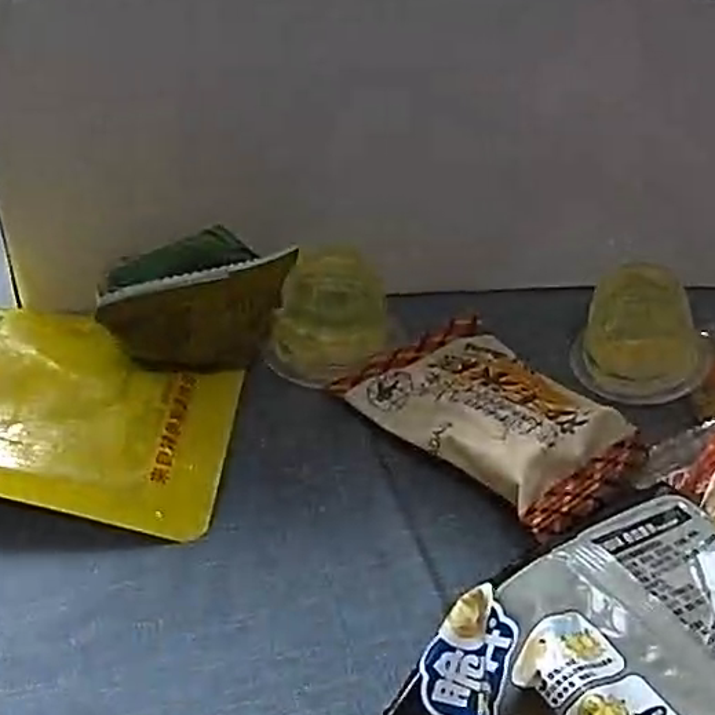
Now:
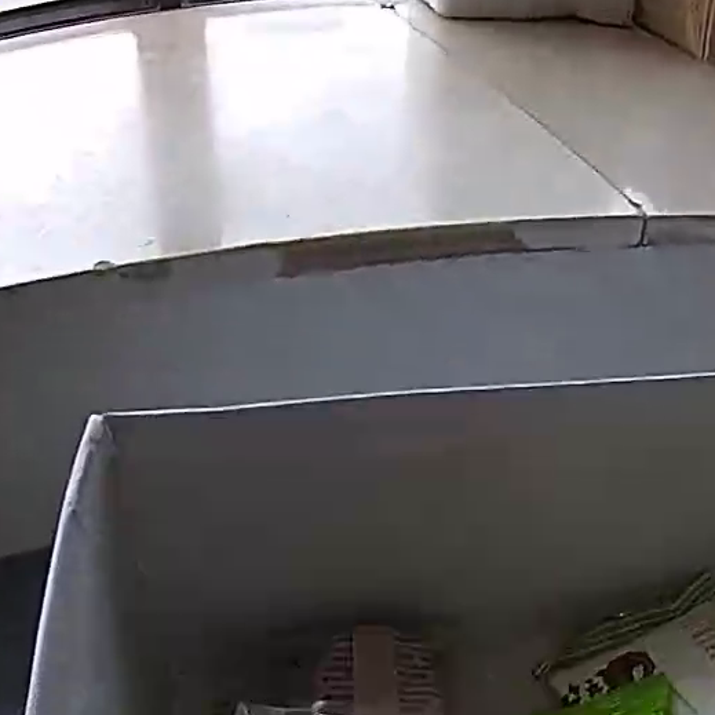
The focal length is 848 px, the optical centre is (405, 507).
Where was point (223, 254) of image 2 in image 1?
out of view
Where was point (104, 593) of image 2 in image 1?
out of view
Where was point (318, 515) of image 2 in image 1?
out of view
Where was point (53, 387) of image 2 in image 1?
out of view
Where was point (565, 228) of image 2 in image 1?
out of view
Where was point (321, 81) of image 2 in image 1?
out of view
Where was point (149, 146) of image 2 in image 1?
out of view
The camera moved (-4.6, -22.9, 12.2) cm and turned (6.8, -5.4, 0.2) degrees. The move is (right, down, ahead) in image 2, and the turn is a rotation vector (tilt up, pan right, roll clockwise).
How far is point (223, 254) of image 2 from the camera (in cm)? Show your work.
Same point in image 1: out of view, so can't triangulate
Estimated depth ≈ 27.7 cm
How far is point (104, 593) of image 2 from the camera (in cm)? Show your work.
Same point in image 1: out of view, so can't triangulate
Estimated depth ≈ 21.5 cm
